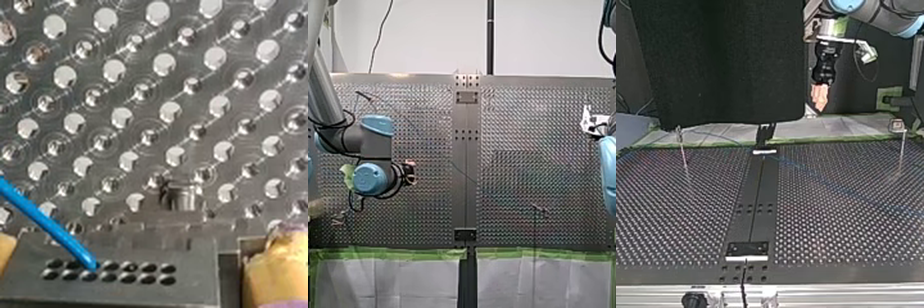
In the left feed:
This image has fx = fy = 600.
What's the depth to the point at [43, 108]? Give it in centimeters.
24.8 cm.

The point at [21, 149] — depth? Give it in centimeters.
25.6 cm.

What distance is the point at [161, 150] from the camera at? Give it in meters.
0.256 m.

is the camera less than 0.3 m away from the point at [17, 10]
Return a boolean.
True

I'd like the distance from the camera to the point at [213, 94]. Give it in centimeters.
24.6 cm.

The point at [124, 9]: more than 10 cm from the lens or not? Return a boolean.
True

